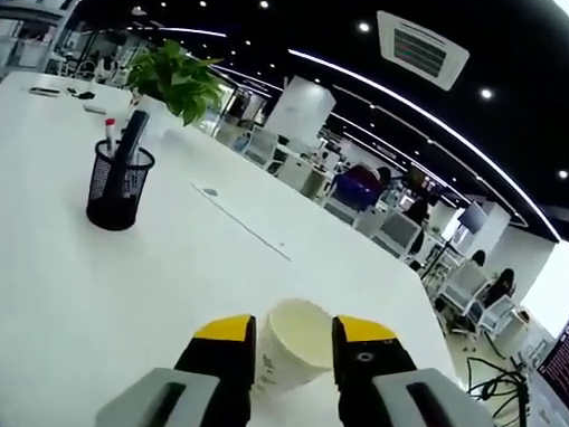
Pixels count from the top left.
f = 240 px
How far into the scene is the spot at pixel (106, 167), counting from the camera?
=> About 218 mm
In three-dimensional space, how far apart are the spot at pixel (432, 32) and the spot at pixel (312, 398)?
=> About 2420 mm
the depth at the spot at pixel (102, 320)?
=> About 152 mm
